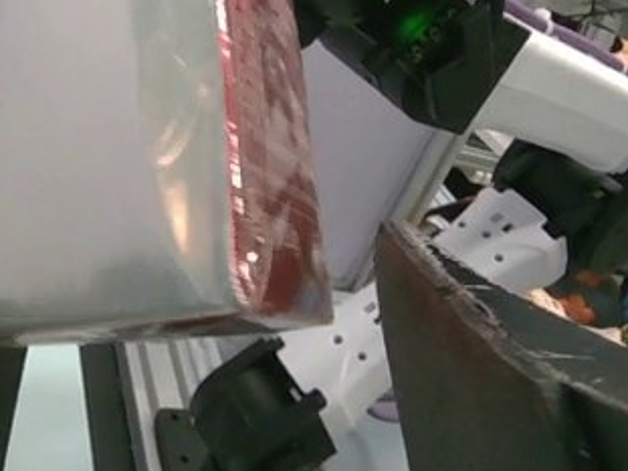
greater camera distance (the surface at (219,298), the surface at (423,156)):
the surface at (423,156)
greater camera distance (the surface at (231,13), the surface at (412,370)):
the surface at (412,370)
the surface at (93,223) depth from viewpoint:
96 mm
